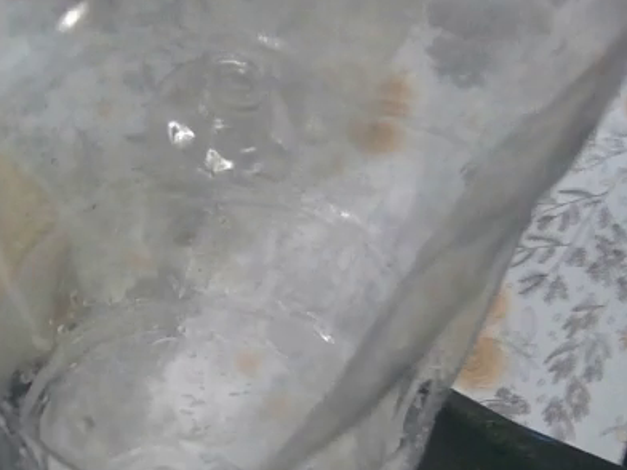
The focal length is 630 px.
Would pulling the floral cloth at column 562, row 362 to the left bring it closer to the centre of the photo?
yes

In a vertically flipped version of this photo, is the floral cloth at column 562, row 362 on the left or right?
right

